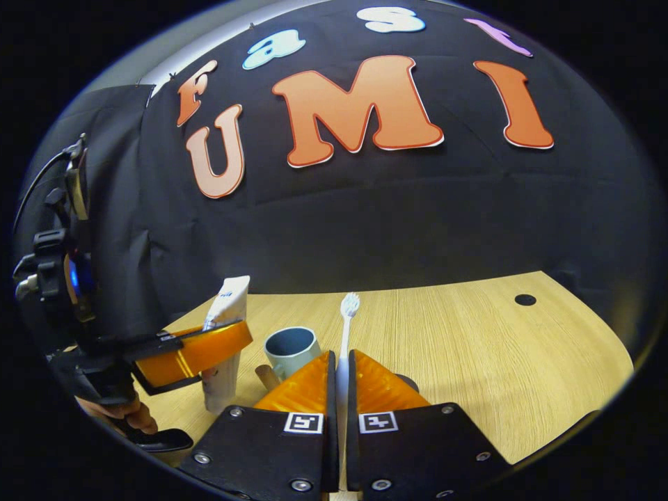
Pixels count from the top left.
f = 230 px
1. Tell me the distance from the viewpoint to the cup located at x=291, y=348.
Somewhere near 275 mm.
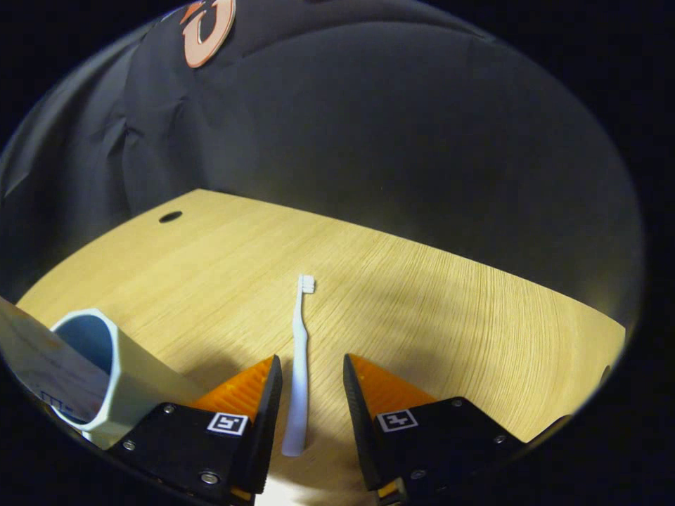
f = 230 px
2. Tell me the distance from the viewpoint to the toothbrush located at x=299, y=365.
Somewhere near 164 mm.
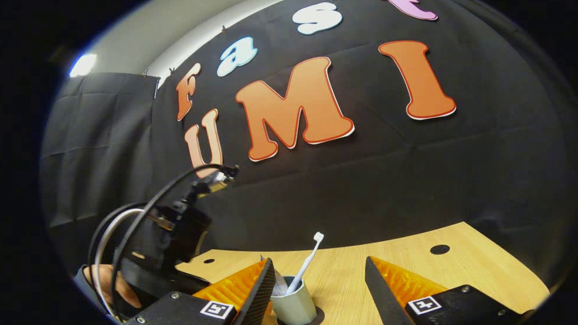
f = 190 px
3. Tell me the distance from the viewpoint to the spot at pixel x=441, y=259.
Somewhere near 264 mm.
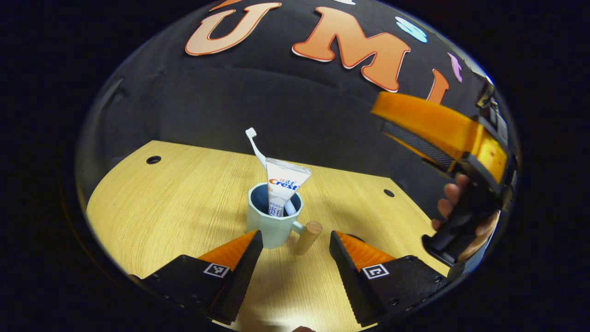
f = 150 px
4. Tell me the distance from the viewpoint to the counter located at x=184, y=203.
Somewhere near 253 mm.
